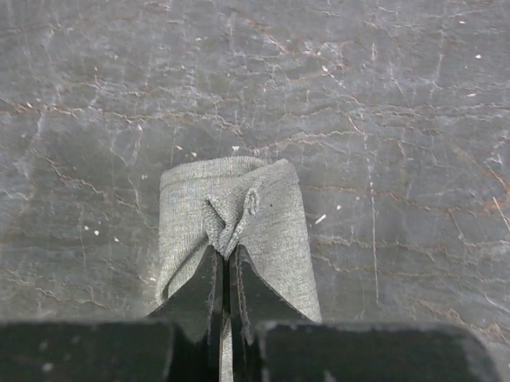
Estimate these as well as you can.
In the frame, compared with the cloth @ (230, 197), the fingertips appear lower.
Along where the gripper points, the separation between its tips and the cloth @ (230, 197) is 1.5 inches.
